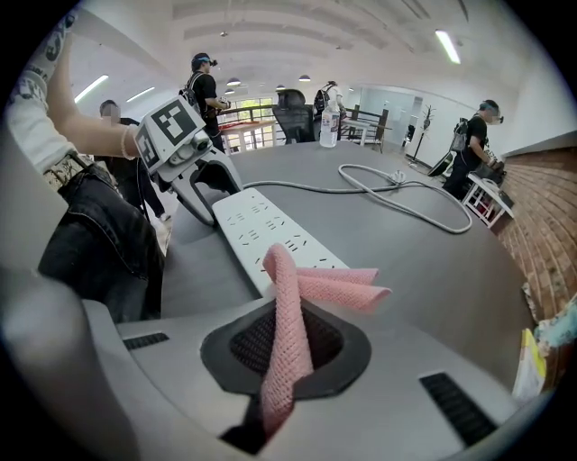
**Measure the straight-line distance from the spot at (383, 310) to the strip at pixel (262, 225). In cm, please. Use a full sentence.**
The Euclidean distance from the spot at (383, 310) to the strip at pixel (262, 225) measures 17.8 centimeters.

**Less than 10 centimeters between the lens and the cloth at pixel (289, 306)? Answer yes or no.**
yes

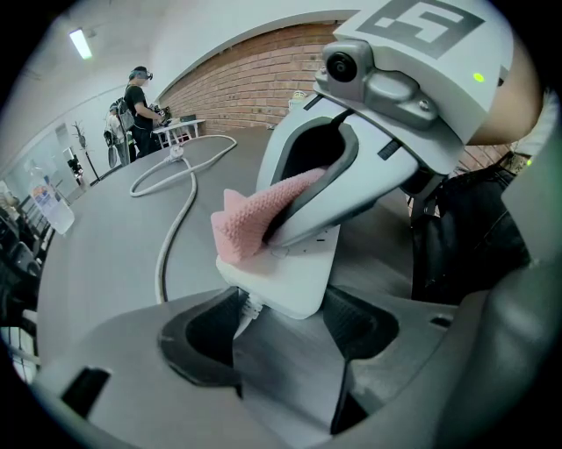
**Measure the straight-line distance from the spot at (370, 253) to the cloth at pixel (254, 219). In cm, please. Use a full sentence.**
The Euclidean distance from the spot at (370, 253) to the cloth at pixel (254, 219) measures 14.4 centimeters.

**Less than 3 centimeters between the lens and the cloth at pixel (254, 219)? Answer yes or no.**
no

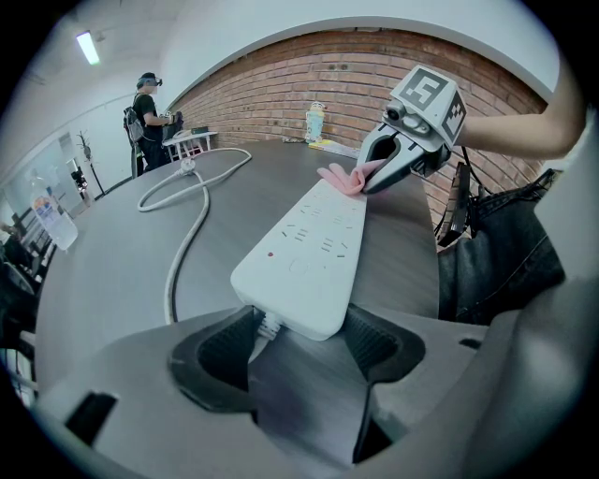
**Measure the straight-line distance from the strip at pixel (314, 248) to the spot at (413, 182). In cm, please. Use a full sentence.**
The Euclidean distance from the strip at pixel (314, 248) to the spot at (413, 182) measures 54.5 centimeters.

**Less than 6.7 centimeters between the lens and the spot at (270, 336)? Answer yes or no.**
no

